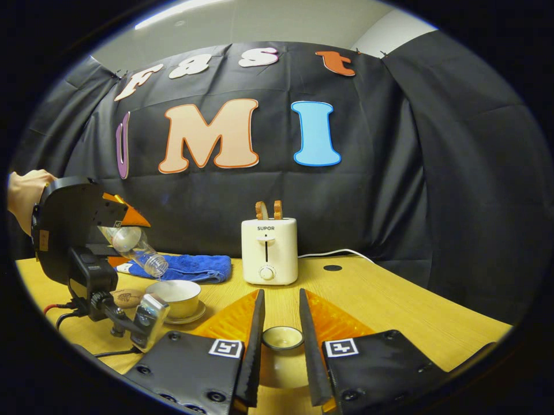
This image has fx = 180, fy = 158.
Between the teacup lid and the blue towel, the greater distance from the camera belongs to the blue towel.
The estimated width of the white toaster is 12.5 cm.
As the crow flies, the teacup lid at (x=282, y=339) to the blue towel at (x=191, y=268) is 40.7 cm.
